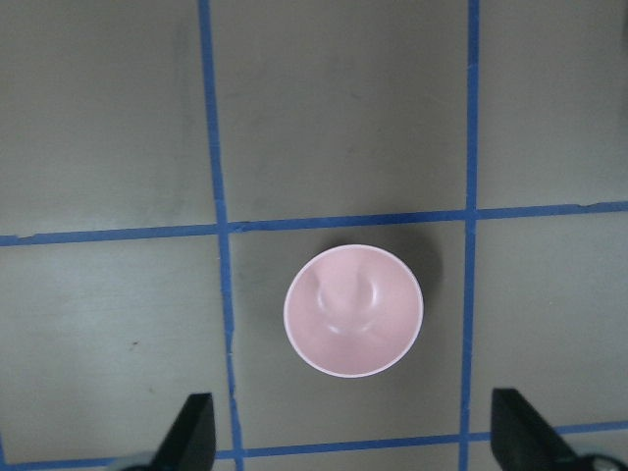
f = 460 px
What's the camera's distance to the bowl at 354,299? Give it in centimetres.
44.0
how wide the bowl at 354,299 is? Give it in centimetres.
11.9
